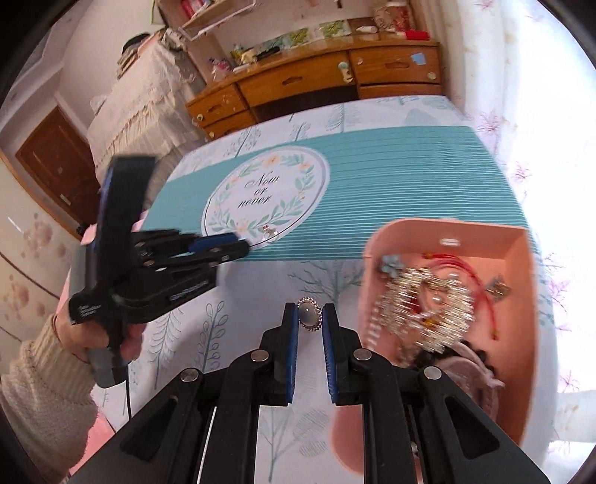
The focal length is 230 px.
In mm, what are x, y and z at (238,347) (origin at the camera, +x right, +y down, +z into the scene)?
(-67, 90, 203)

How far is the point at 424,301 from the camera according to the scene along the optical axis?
160 mm

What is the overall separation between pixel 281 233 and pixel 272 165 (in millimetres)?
145

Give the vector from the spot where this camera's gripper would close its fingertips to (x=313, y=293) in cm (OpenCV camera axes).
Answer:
(0.4, -0.3, 7.9)

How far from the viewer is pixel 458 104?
46.5 cm

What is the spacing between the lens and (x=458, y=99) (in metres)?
0.458

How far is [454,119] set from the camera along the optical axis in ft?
0.887

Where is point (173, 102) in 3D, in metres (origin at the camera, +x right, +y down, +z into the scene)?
(-0.755, -0.864, 0.904)

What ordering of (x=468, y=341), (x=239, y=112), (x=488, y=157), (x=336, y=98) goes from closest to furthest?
(x=468, y=341) → (x=488, y=157) → (x=336, y=98) → (x=239, y=112)

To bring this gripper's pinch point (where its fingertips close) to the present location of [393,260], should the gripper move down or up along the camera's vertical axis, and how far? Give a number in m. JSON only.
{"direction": "up", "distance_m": 0.033}

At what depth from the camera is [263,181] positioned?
323mm

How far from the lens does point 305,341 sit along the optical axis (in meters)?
0.187

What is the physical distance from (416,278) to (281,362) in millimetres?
134

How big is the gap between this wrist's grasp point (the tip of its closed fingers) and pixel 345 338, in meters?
0.039

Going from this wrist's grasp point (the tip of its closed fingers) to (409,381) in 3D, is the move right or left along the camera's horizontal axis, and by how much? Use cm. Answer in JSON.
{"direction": "right", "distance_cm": 3.6}

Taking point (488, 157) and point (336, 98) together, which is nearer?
point (488, 157)

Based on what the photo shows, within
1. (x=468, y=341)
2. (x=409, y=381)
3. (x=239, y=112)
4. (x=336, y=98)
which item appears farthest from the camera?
(x=239, y=112)

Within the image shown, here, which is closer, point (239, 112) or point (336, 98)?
point (336, 98)

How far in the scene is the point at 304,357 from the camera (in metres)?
0.180

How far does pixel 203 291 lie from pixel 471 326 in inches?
8.13

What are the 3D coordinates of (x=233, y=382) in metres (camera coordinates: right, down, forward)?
(-0.024, 0.041, 0.064)

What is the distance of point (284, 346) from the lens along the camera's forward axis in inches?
3.35

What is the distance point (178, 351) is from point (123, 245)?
17.5 centimetres

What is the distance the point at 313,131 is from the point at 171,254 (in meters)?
0.308

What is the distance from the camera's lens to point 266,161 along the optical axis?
1.153 ft

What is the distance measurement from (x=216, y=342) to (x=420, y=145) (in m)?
0.353
